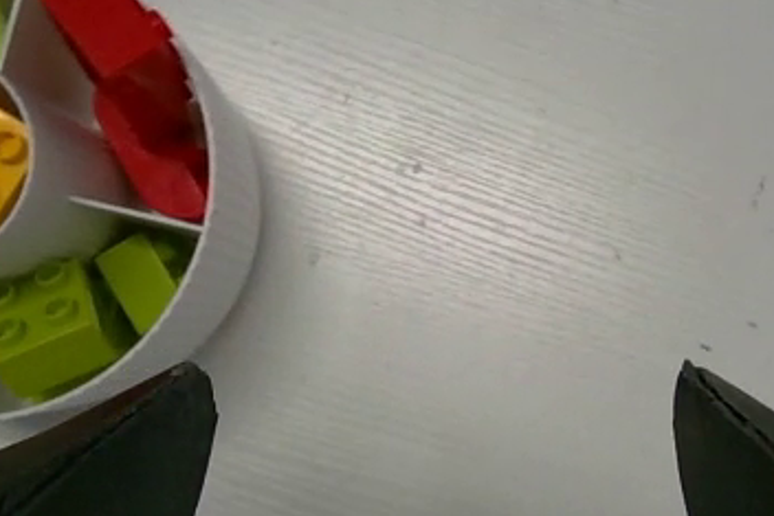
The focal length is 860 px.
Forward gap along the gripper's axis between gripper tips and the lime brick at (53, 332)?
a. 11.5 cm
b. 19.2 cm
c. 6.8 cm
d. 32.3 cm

c

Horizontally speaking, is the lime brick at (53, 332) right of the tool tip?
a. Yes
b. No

b

